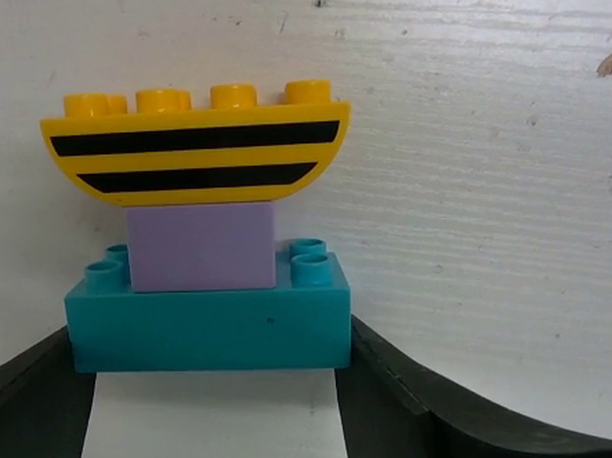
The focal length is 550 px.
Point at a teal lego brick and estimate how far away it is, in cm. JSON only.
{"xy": [294, 323], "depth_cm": 12.1}
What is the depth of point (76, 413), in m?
0.126
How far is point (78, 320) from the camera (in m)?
0.124
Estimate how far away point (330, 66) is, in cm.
13.5
